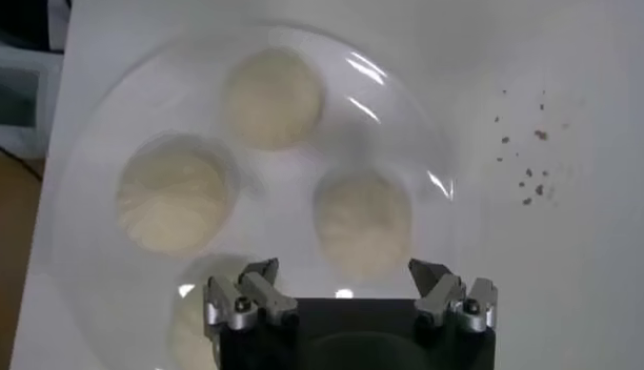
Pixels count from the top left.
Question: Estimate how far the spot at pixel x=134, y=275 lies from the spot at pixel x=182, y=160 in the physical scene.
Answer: 10.3 centimeters

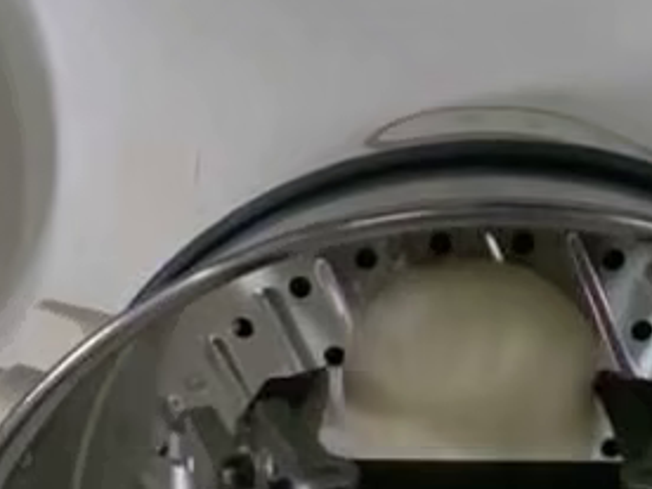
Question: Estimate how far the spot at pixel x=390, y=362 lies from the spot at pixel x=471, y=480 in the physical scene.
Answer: 7.2 centimeters

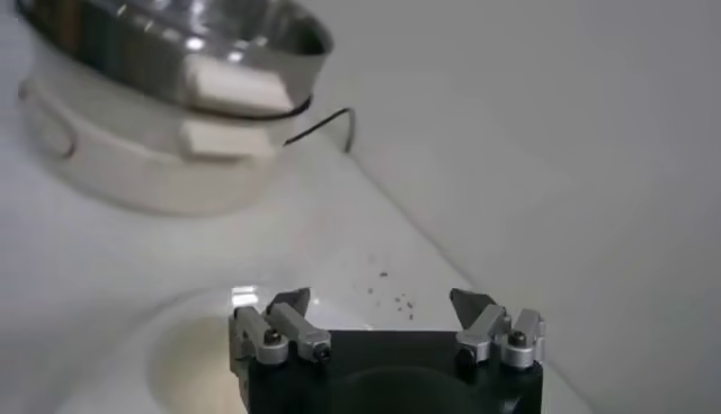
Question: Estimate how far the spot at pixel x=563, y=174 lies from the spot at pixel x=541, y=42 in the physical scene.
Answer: 18.0 centimeters

